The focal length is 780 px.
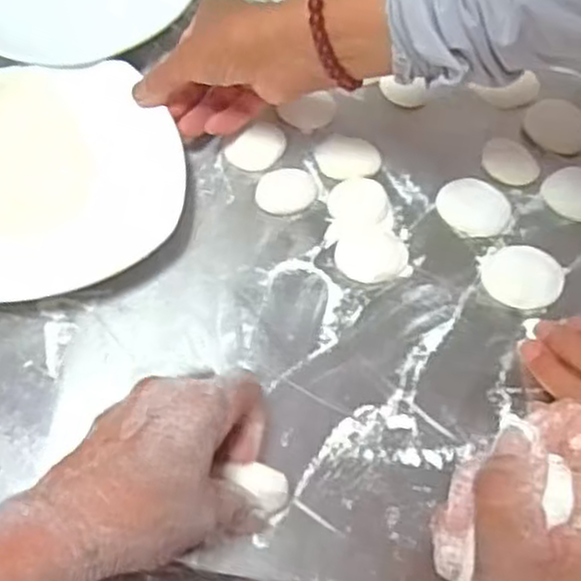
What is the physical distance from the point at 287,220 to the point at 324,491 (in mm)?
166

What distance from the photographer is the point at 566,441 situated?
30.0 centimetres

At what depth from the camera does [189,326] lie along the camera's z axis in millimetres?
450

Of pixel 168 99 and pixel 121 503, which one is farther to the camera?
pixel 168 99

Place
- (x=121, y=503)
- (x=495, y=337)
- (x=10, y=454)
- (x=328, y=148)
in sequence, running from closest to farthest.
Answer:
1. (x=121, y=503)
2. (x=10, y=454)
3. (x=495, y=337)
4. (x=328, y=148)

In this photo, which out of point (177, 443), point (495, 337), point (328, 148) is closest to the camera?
point (177, 443)

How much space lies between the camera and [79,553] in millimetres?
275

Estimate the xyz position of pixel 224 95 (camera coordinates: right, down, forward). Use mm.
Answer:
(-44, -129, 509)

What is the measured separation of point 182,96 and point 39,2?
5.70 inches

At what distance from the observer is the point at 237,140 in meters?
0.509

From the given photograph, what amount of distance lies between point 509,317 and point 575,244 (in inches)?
2.74

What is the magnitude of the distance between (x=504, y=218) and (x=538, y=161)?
52mm

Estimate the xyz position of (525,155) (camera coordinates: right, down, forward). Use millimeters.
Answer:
(148, -88, 522)

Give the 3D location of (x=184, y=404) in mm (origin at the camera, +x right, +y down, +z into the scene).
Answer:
(-46, 48, 334)

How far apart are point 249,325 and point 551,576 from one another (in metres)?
0.218

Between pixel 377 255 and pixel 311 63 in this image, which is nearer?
pixel 311 63

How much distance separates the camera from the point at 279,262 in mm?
474

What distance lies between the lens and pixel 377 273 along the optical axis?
0.468 meters

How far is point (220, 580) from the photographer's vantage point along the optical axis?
0.351 meters

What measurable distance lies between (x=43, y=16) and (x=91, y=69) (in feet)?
0.213

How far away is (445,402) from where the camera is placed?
43.6 centimetres

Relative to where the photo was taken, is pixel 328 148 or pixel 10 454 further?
pixel 328 148

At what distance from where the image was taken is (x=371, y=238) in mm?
480
